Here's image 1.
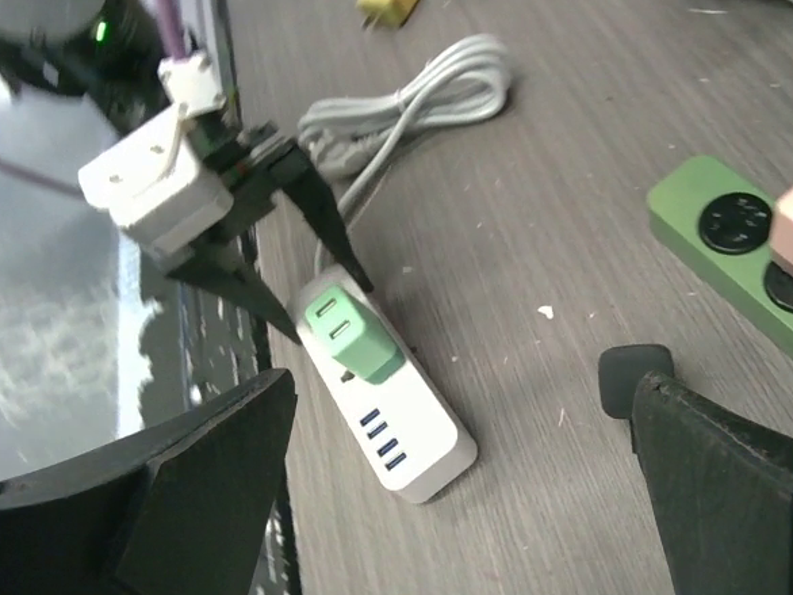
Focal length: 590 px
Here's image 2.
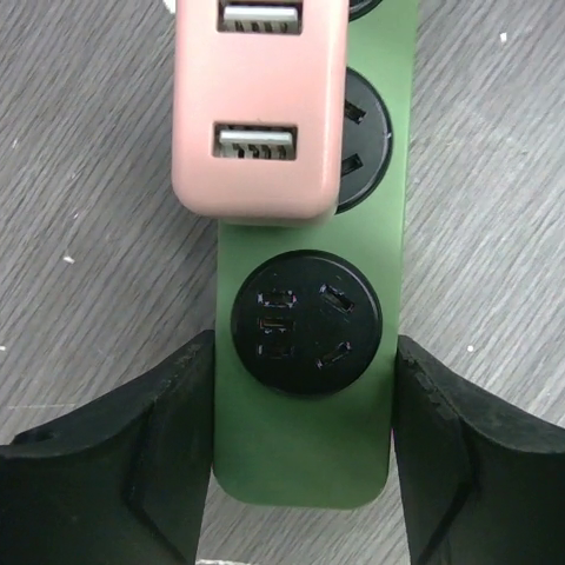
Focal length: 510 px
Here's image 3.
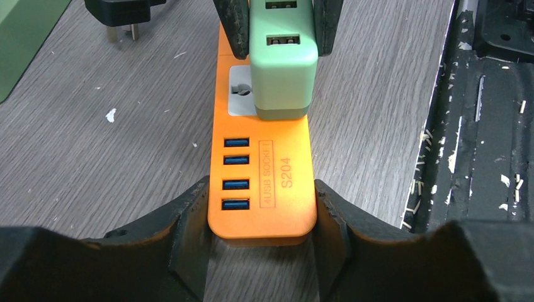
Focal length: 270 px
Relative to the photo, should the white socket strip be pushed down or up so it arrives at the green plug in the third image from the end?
up
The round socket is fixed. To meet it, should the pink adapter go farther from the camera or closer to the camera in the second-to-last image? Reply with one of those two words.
farther
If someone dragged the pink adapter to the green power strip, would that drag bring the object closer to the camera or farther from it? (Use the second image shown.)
farther
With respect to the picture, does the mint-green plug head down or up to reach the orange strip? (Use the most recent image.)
down
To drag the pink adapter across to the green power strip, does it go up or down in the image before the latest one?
down
